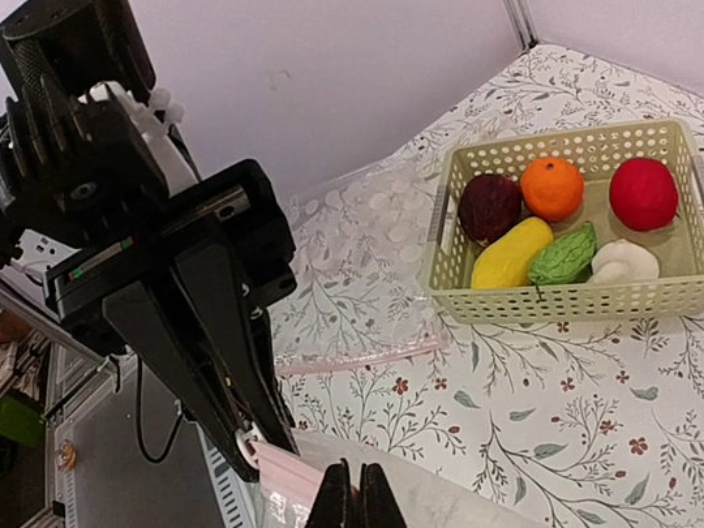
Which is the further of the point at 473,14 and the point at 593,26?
the point at 473,14

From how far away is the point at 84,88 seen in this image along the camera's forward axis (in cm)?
15.0

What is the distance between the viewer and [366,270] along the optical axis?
0.596 meters

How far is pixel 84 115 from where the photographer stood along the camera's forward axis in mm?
78

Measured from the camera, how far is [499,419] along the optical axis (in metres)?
0.397

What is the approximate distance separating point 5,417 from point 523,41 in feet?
10.682

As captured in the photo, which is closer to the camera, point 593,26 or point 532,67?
point 593,26

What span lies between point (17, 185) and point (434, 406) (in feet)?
1.404

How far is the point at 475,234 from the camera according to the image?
48.2 centimetres

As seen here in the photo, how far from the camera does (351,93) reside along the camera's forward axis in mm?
690

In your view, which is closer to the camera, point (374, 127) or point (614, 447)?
point (614, 447)

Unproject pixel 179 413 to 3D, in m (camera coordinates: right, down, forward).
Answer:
(-0.260, 0.227, 0.612)

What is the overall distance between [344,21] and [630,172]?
1.544 feet

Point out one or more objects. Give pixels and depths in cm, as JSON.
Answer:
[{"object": "light green basket", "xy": [557, 138], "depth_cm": 46.1}, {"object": "pink strip", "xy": [348, 364], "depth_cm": 52.2}]

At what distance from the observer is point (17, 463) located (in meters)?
2.201

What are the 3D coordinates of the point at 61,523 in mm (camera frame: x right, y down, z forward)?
(-525, 476, 594)

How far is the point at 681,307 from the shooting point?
13.25 inches

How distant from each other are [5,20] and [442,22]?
2.302 feet
